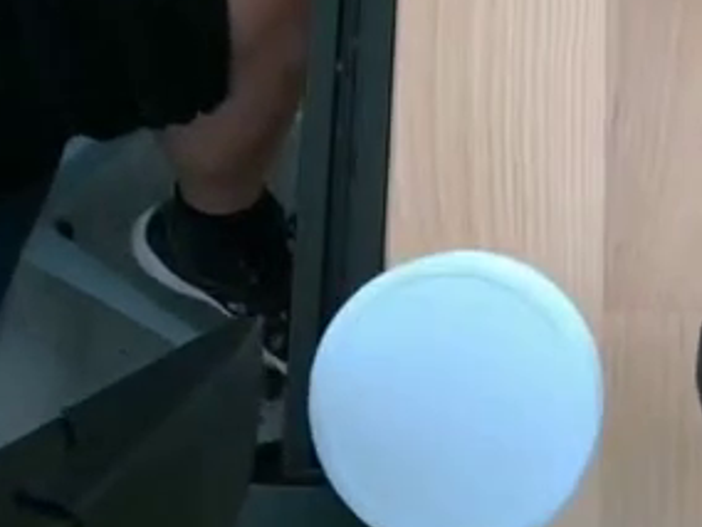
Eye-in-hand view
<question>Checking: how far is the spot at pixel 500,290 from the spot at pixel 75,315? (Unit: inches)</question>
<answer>Roughly 35.8 inches in a straight line.</answer>
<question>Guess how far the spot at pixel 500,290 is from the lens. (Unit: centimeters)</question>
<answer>That's 9.8 centimeters.</answer>
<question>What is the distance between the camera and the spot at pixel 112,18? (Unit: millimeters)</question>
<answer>Maybe 426 millimeters.</answer>
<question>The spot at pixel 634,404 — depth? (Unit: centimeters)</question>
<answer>The depth is 15.5 centimeters.</answer>
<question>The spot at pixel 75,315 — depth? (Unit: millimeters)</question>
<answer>943 millimeters.</answer>
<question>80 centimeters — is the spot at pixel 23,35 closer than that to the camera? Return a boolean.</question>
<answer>true</answer>
